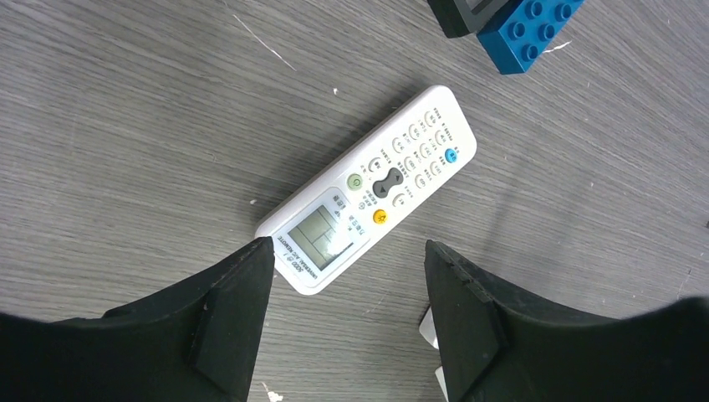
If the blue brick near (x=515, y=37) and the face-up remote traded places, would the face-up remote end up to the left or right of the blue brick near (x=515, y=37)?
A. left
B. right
B

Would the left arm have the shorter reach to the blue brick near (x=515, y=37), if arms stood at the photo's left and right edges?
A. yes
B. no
B

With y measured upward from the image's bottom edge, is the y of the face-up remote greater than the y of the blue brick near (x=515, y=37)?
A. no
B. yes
A

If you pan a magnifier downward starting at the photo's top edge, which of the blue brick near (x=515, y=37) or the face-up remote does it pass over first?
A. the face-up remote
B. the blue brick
B

